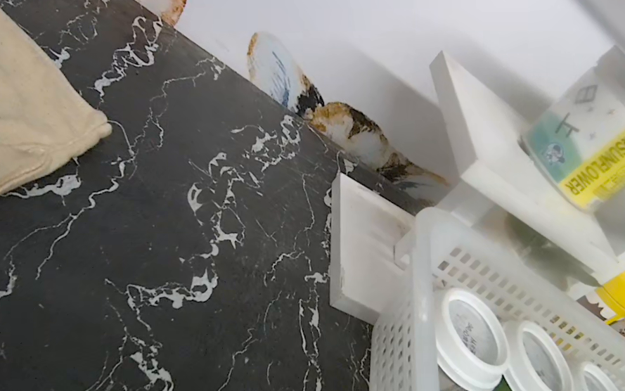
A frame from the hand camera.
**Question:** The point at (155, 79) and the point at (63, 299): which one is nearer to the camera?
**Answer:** the point at (63, 299)

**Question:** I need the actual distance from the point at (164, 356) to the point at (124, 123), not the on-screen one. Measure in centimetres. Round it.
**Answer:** 18 centimetres

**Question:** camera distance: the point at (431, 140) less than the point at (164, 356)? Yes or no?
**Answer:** no

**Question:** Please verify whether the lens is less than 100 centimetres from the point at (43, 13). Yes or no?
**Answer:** yes

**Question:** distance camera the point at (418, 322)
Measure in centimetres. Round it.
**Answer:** 27 centimetres

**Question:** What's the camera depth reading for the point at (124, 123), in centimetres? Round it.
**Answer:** 37 centimetres

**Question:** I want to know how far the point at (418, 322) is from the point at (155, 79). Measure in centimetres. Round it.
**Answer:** 30 centimetres

